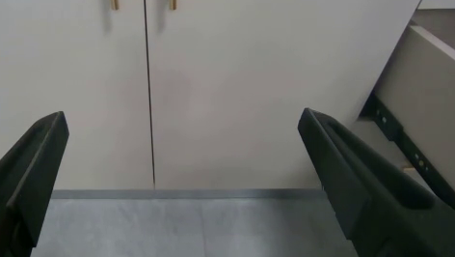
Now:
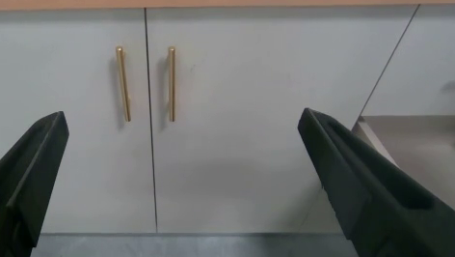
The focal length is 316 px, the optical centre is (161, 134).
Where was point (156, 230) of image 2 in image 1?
[154, 187]
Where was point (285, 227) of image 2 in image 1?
[306, 181]
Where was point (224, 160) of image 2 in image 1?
[237, 81]
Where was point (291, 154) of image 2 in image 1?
[321, 71]
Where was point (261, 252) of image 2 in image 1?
[276, 215]
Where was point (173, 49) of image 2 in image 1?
out of view
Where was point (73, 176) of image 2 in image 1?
[51, 104]
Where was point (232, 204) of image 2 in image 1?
[245, 147]
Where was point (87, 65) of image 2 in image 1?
out of view
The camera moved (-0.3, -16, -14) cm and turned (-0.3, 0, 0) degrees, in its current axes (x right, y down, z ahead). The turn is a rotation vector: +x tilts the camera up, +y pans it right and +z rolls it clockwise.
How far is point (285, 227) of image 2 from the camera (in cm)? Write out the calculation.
In image 1: (306, 181)
Lens distortion: small
Without the rotation = (306, 181) rotated by (0.3, 0, 0) degrees = (306, 179)
Disparity in y = 179 - 227 = -48 px
Pixels from centre = 179 - 134 = 45 px
Depth = (focal length × move down - pixels from centre × move ahead) / disparity = (316 × (-16) - 45 × (-14)) / (-48) = (-5056 - (-630)) / (-48) = -4426 / (-48) = 92.2 cm
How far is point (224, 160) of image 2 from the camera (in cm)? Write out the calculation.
In image 1: (237, 81)
Lens distortion: small
Without the rotation = (237, 81) rotated by (0.3, 0, 0) degrees = (237, 79)
Disparity in y = 79 - 160 = -81 px
Pixels from centre = 79 - 134 = -55 px
Depth = (focal length × move down - pixels from centre × move ahead) / disparity = (316 × (-16) - (-55) × (-14)) / (-81) = (-5056 - 770) / (-81) = -5826 / (-81) = 71.9 cm
